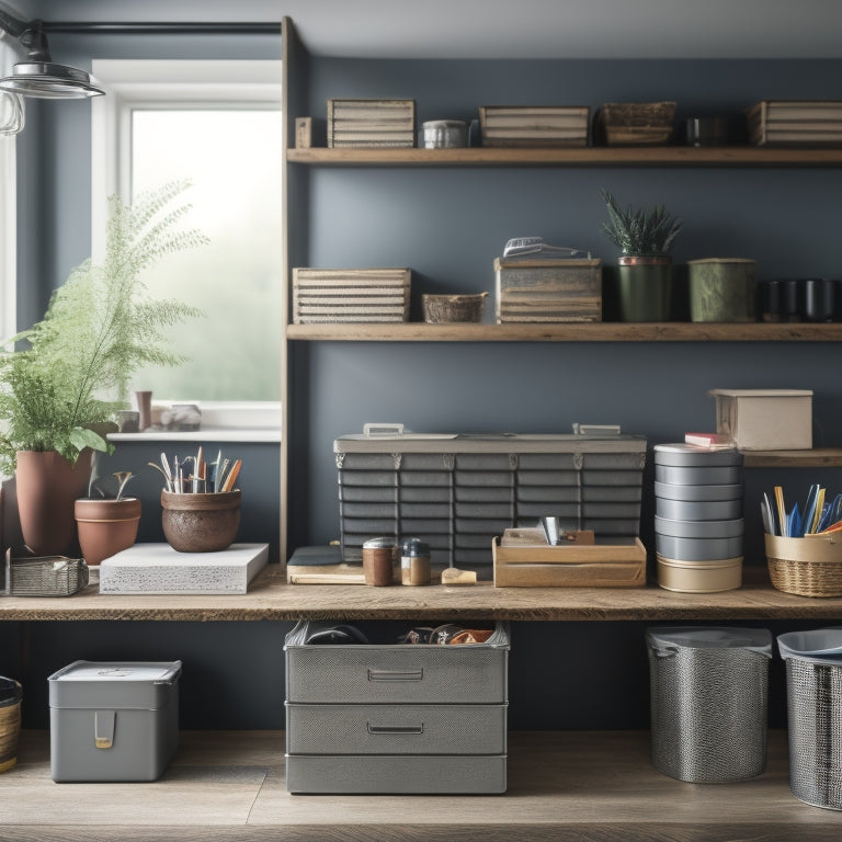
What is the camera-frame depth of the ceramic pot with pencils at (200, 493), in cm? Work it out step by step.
Opposite edges: (199, 447), (199, 553)
Real size across the view ≈ 31.6 cm
Apparent size = 553 - 447 = 106 px
Focal length ≈ 900 px
Depth = focal length * real size / apparent size = 900 * 31.6 / 106 = 268.3 cm
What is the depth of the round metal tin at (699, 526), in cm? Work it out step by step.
Opposite edges: (654, 526), (743, 530)
Real size across the view ≈ 25.1 cm
Apparent size = sqrt((743 - 654)^2 + (530 - 526)^2) = 89 px
Depth = focal length * real size / apparent size = 900 * 25.1 / 89 = 253.8 cm
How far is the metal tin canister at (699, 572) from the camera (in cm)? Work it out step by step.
Opposite edges: (657, 574), (742, 575)
Real size across the view ≈ 24.0 cm
Apparent size = sqrt((742 - 657)^2 + (575 - 574)^2) = 85 px
Depth = focal length * real size / apparent size = 900 * 24.0 / 85 = 254.1 cm
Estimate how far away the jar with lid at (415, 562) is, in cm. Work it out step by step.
Opposite edges: (415, 538), (415, 586)
Real size across the view ≈ 13.8 cm
Apparent size = 586 - 538 = 48 px
Depth = focal length * real size / apparent size = 900 * 13.8 / 48 = 258.8 cm
